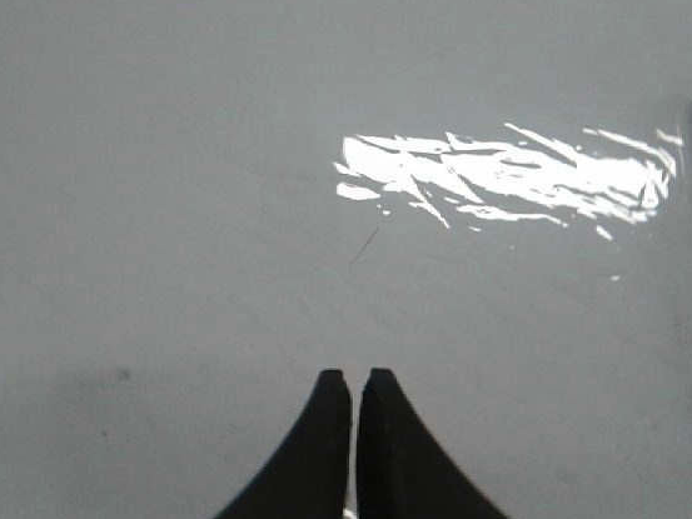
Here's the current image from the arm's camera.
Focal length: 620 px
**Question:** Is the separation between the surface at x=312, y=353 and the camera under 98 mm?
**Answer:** No

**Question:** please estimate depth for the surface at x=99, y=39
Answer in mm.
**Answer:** 220 mm

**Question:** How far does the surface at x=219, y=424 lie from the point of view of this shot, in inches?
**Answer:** 7.4 in

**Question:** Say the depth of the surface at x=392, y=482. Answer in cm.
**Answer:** 7.8 cm

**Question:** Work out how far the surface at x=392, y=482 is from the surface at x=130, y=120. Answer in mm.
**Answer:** 173 mm

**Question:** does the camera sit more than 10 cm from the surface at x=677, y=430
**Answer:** Yes

